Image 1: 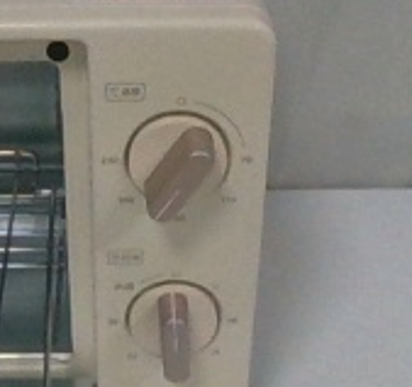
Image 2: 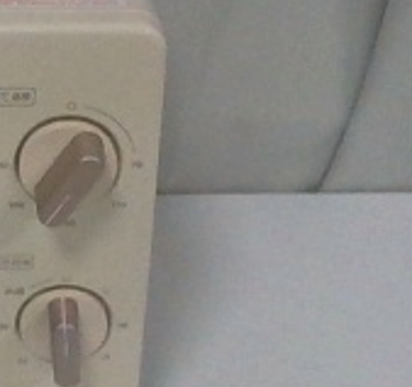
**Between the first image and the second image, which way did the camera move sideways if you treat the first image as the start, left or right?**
Right

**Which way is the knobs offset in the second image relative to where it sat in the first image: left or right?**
Left

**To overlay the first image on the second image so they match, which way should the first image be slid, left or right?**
Left

